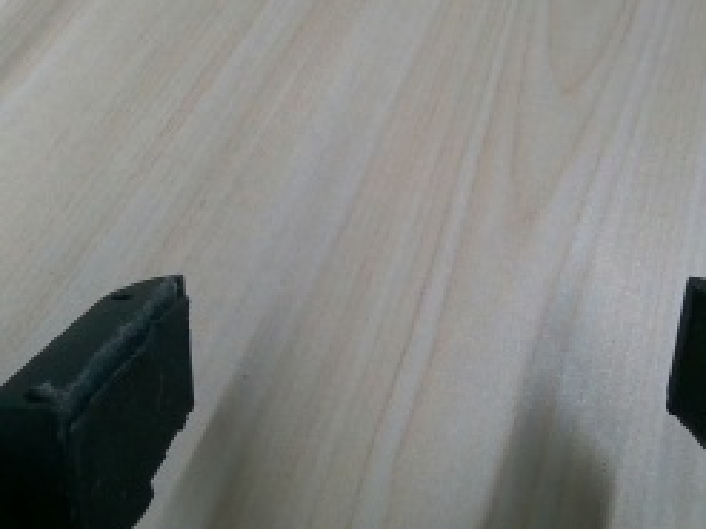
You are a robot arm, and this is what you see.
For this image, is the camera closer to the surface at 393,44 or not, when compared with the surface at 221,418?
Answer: no
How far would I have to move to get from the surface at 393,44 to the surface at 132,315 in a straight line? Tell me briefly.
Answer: approx 10.9 cm
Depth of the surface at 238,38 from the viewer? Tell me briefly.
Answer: Somewhere near 15.6 cm.
